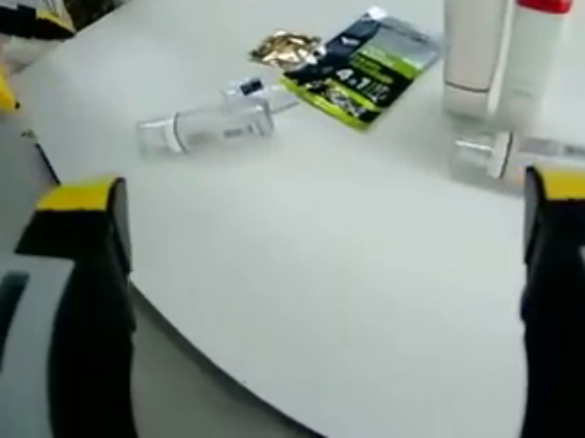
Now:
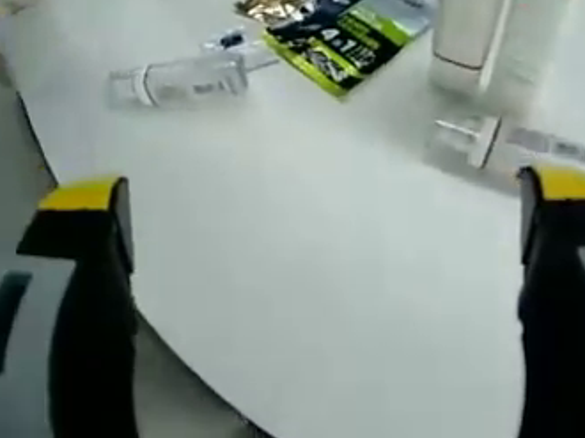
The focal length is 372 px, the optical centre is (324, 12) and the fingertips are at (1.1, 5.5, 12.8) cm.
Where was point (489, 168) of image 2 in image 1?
[506, 177]
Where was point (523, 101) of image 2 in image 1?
[528, 114]
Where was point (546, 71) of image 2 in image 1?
[546, 84]
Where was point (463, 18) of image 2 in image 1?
[470, 48]
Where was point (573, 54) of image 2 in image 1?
[572, 64]
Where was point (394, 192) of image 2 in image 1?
[423, 209]
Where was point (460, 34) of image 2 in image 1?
[467, 62]
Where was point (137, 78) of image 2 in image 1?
[167, 127]
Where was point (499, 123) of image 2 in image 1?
[510, 136]
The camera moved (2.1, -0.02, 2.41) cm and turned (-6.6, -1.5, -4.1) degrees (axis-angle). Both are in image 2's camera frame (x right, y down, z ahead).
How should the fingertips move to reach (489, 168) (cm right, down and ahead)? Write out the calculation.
In image 1: (506, 177)
Lens distortion: too large to triangulate
Depth by eye ≈ 20.5 cm
Right of the camera ≈ 10.5 cm
Down from the camera ≈ 9.9 cm
From the fingertips = (right, down, depth) - fingertips = (10.5, 9.9, 20.5) - (1.1, 5.5, 12.8) = (9.4, 4.4, 7.7) cm
Would closing now pinch that exact spot? no
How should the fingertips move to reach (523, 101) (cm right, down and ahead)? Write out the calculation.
In image 1: (528, 114)
Lens distortion: too large to triangulate
Depth by eye ≈ 21.3 cm
Right of the camera ≈ 13.0 cm
Down from the camera ≈ 5.9 cm
From the fingertips = (right, down, depth) - fingertips = (13.0, 5.9, 21.3) - (1.1, 5.5, 12.8) = (11.9, 0.4, 8.5) cm
Would closing now pinch that exact spot? no
